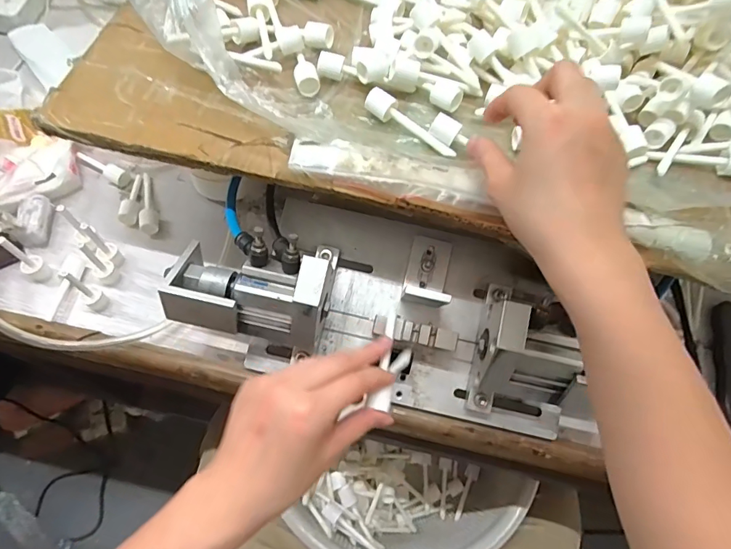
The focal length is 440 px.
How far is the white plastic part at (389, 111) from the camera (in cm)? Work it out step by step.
Edges: (368, 91), (455, 156)
True span ~ 8.4 cm
Span in pixels = sqrt((455 - 368)**2 + (156 - 91)**2) = 109 px
Distance = focal length * true span / span in pixels = 440 * 8.4 / 109 = 33.9 cm
